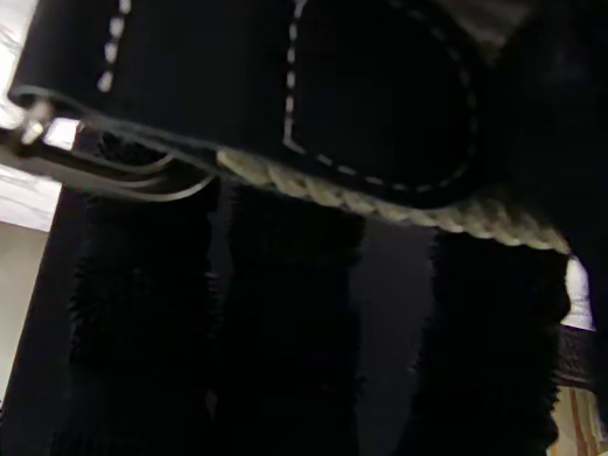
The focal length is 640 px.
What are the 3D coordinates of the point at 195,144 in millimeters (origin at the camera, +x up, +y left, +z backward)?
(9, 12, -70)

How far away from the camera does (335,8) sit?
0.08 metres

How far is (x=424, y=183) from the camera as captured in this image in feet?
0.27

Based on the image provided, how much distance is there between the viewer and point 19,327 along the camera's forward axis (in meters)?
0.58

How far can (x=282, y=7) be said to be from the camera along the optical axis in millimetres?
77

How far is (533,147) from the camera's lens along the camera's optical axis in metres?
0.08

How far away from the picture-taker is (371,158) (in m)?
0.08

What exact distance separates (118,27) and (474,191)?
0.05 meters

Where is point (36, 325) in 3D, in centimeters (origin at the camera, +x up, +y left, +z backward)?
(-2.6, 7.2, -16.7)

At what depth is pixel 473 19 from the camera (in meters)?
0.10

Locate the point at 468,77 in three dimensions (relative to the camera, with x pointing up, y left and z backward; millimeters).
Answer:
(21, -22, -89)

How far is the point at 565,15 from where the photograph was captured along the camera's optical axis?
7.7 centimetres

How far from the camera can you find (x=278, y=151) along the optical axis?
0.243 feet
